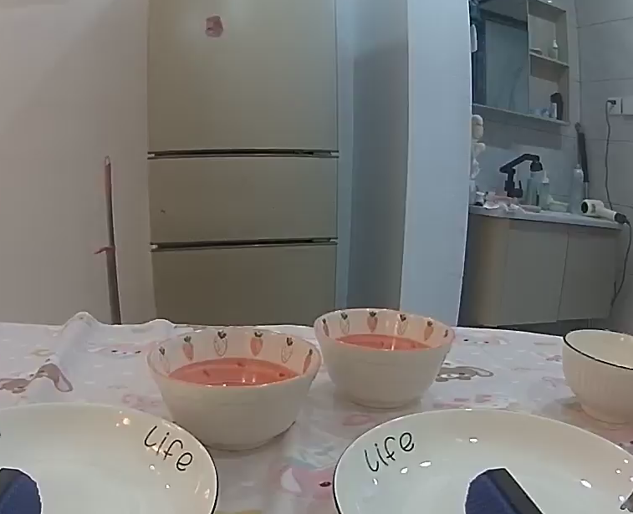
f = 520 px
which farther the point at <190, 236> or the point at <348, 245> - the point at <348, 245>
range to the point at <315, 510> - 0.3m
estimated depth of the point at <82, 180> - 1.7m
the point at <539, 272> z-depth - 1.8m
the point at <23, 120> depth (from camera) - 1.6m
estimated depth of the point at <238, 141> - 1.3m
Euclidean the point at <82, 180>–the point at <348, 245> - 1.0m
